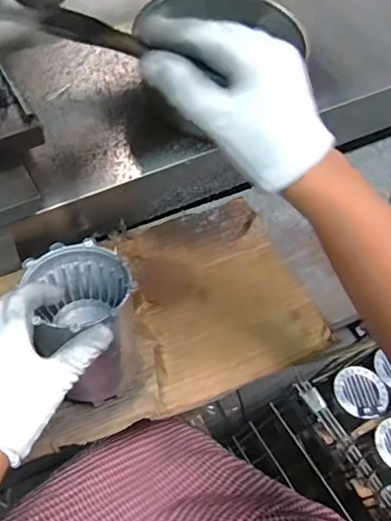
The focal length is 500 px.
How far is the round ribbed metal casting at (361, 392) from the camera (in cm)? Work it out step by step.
Opposite edges: (333, 392), (388, 392)
Real size ≈ 8.8 cm
Size in the image = 388 - 333 = 55 px
Distance from the camera = focal length * real size / size in the image = 500 * 8.8 / 55 = 80.0 cm
